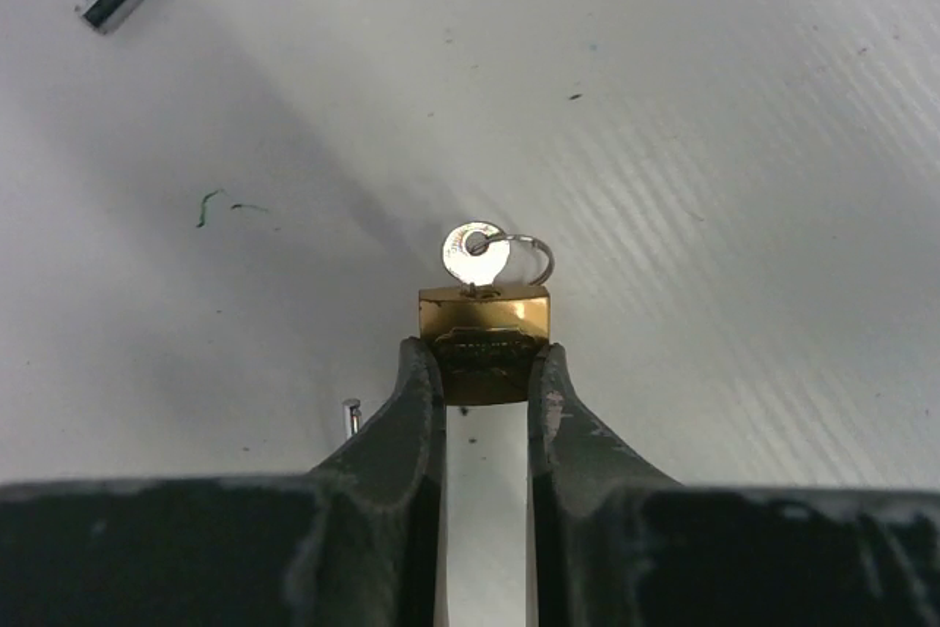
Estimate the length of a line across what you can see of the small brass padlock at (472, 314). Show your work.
Physical span ~ 2.9 cm
Edge pixels: (420, 312), (550, 317)
Span in the image = sqrt((550 - 420)**2 + (317 - 312)**2) = 130 px
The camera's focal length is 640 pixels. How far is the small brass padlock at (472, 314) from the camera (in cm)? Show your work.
Depth = focal length * physical span / span in the image = 640 * 2.9 / 130 = 14.3 cm
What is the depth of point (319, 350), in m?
0.159
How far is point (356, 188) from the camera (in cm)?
15.6
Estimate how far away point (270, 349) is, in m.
0.159
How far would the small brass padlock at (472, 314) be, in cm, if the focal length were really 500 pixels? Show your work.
Depth = focal length * physical span / span in the image = 500 * 2.9 / 130 = 11.2 cm
